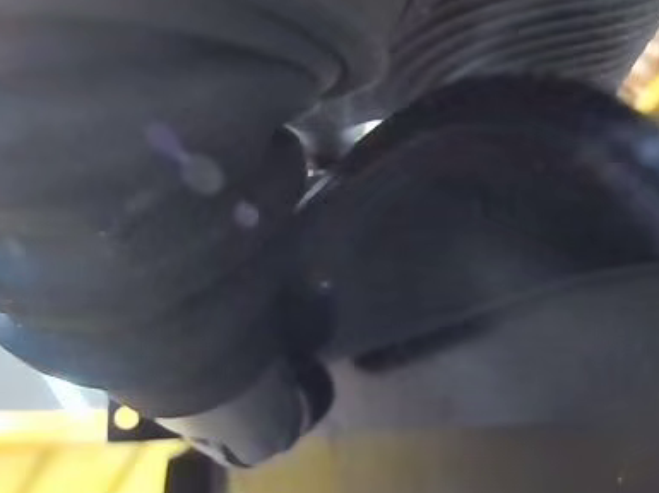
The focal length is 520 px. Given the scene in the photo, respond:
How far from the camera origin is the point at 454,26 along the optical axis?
84 millimetres

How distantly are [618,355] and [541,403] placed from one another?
12 mm

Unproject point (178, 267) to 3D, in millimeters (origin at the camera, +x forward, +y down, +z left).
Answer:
(61, 3, 18)

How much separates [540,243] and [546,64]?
0.137ft

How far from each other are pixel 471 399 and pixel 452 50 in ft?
0.184

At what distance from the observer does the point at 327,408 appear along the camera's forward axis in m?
0.089

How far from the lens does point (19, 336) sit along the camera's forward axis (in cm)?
6.8

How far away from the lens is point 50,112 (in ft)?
0.147

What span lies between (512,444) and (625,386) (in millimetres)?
17

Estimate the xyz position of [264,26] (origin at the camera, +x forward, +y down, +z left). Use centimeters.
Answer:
(5.0, -1.9, 0.6)

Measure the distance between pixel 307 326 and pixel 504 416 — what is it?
0.117 feet

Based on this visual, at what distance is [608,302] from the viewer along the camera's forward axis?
0.067 metres

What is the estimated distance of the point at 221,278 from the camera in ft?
0.225

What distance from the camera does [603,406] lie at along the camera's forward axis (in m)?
0.063

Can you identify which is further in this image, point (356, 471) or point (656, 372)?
point (356, 471)

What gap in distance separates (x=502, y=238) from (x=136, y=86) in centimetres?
5.4

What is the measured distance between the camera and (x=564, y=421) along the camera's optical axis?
0.215ft

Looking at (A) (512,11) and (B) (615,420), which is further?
(A) (512,11)

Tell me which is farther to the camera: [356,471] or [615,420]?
[356,471]

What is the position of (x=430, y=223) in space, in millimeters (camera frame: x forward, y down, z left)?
(86, -4, -17)

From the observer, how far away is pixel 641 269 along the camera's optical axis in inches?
2.60
